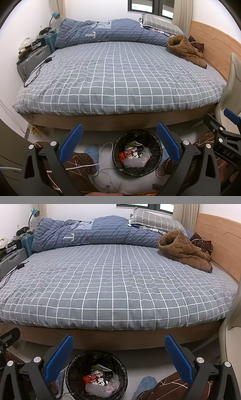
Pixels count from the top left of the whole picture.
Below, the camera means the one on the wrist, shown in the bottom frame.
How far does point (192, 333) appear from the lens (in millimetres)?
466

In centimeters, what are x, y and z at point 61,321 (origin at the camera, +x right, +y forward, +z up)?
(-20.1, 34.2, -6.3)

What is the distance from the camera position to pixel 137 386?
561mm

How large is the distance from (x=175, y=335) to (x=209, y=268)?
590mm

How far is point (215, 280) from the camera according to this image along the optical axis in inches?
21.48

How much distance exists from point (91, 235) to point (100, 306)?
0.92 metres

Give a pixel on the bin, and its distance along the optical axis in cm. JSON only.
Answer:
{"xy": [96, 378], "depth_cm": 50.8}

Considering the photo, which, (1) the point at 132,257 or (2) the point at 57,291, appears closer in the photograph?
(2) the point at 57,291

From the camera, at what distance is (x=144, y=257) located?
760 mm

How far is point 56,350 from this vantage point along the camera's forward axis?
0.256ft

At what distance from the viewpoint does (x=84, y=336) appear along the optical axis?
0.42 meters

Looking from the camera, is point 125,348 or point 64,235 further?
point 64,235

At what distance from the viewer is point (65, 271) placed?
546 millimetres

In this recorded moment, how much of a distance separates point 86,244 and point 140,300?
0.98 metres

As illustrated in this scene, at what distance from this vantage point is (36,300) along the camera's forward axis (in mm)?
360

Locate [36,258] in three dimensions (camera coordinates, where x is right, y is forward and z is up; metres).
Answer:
(-0.804, 0.815, 0.430)

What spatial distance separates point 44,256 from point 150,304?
1.06 m

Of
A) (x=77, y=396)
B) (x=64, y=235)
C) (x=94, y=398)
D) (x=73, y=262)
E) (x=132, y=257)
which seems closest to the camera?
(x=77, y=396)
